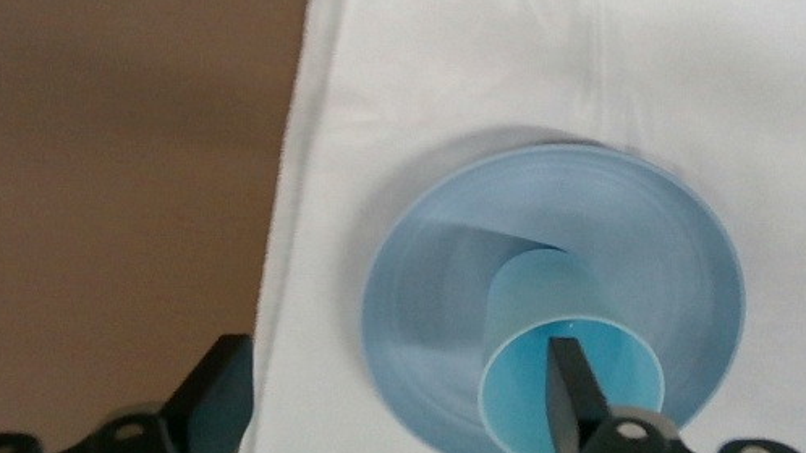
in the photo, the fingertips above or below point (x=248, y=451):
above
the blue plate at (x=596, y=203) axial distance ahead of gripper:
6.2 inches
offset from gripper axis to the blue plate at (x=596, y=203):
right: 3.6 inches, then up: 0.8 inches
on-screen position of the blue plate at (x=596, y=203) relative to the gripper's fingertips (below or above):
above
